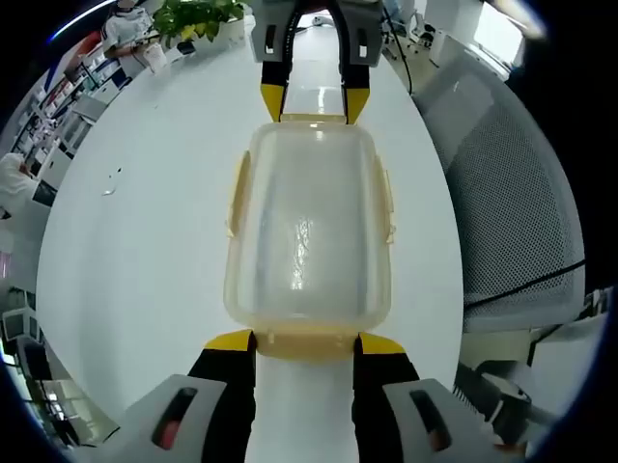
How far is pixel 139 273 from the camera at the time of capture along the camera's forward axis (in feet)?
0.682

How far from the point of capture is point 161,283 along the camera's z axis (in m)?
0.204

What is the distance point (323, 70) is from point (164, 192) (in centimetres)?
39.4

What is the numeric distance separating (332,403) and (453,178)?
0.358 meters

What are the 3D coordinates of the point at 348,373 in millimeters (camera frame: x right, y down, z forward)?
(43, 137, 171)

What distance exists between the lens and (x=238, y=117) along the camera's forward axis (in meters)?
0.283

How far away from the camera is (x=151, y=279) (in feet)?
0.674

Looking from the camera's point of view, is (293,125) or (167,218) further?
(167,218)

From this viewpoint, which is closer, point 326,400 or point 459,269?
point 326,400

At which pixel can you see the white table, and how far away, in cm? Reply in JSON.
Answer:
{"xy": [135, 251], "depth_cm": 21.8}

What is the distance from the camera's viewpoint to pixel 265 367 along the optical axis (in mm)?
175

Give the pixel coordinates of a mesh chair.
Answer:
[512,203]

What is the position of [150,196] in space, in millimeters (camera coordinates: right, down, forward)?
(-241, -66, 244)

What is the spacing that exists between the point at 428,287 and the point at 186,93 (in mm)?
610

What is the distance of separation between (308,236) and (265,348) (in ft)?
0.309

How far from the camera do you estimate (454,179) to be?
0.844 ft

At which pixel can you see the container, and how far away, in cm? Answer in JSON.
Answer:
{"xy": [307, 231], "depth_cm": 16.9}

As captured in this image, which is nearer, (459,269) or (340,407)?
(340,407)

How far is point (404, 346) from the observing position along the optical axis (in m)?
0.177

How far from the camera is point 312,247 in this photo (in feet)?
0.548
